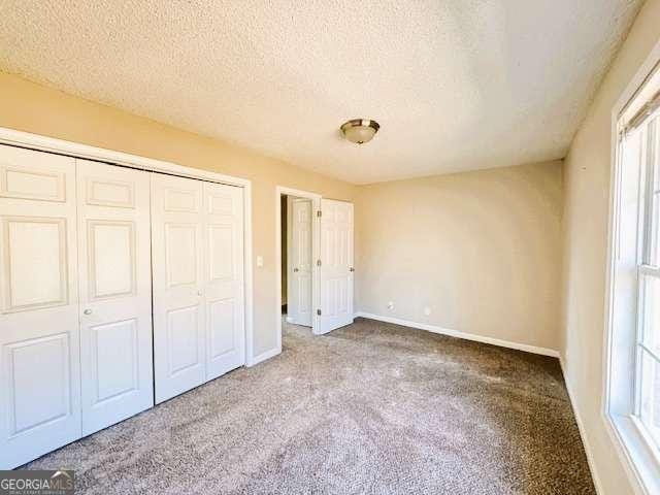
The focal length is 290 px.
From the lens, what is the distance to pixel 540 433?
2061 mm

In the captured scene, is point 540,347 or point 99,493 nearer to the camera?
point 99,493

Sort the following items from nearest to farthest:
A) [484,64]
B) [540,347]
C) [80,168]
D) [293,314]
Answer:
[484,64]
[80,168]
[540,347]
[293,314]

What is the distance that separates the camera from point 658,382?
1.26 metres

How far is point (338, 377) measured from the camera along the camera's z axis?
2.93 meters

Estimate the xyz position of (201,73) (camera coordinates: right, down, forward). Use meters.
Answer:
(-0.77, -1.04, 1.71)

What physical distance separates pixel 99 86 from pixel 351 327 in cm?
406

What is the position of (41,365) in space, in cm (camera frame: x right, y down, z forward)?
(-188, 77, 186)

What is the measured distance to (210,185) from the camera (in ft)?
9.29

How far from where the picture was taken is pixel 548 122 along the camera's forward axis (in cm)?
233

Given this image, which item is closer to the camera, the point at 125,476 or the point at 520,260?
the point at 125,476

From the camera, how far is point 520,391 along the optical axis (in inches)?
105

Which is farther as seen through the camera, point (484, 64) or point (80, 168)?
point (80, 168)

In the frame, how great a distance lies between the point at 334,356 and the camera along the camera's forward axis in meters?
3.47

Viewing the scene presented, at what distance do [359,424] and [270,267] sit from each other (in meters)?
1.95

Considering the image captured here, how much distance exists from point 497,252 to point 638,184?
8.69 ft

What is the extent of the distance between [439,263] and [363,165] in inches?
74.3

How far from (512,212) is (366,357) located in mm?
2650

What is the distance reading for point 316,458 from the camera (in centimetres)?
184

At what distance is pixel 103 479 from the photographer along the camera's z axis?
168 cm

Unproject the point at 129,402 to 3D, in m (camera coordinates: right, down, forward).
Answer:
(-1.59, 1.23, 2.27)

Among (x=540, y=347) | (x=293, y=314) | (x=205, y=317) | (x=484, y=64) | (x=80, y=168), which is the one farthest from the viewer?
(x=293, y=314)

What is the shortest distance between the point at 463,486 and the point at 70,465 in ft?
7.83
